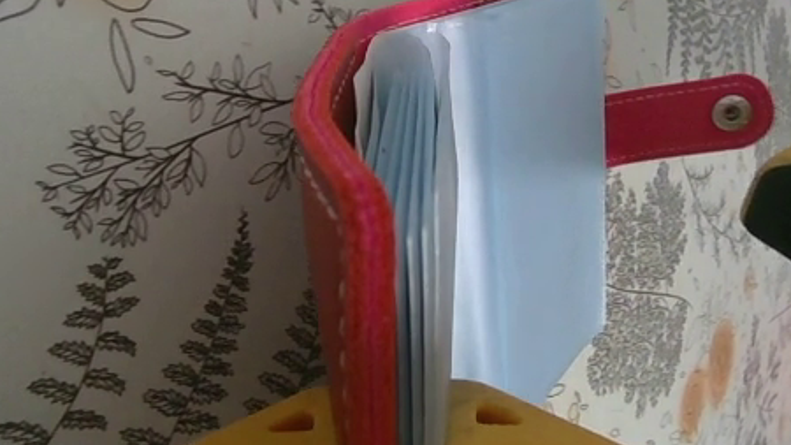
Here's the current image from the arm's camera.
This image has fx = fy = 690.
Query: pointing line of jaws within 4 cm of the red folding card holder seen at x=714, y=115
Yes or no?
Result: No.
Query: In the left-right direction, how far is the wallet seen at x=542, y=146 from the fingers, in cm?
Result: Just about 3.2 cm to the right.
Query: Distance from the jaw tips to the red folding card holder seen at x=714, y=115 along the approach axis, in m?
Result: 0.107 m along the approach axis.
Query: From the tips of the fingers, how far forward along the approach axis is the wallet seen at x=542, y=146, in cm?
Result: About 6.5 cm along the axis.
